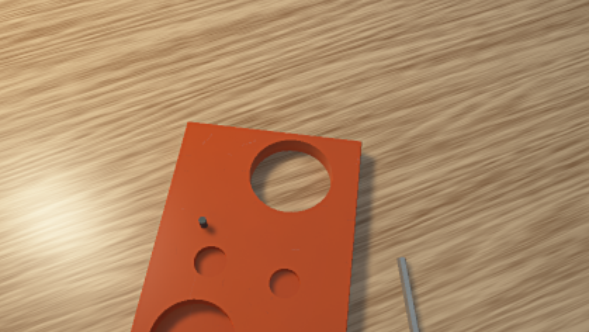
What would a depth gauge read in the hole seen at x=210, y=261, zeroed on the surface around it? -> 0.005 m
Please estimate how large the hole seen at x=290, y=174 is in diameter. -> 0.050 m
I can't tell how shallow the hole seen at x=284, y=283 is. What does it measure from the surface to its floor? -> 0.004 m
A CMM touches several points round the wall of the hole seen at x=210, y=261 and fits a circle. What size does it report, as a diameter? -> 0.018 m
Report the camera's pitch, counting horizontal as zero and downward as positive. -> 59°
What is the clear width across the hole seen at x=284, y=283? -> 0.017 m
